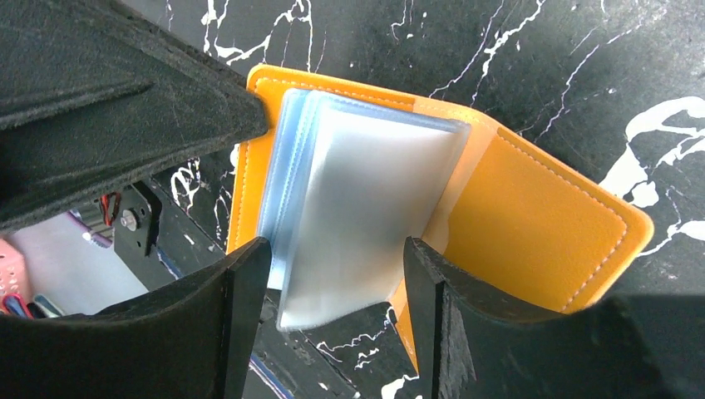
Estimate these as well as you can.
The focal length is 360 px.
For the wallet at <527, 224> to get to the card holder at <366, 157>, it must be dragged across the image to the left.
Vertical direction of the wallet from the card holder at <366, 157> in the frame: down
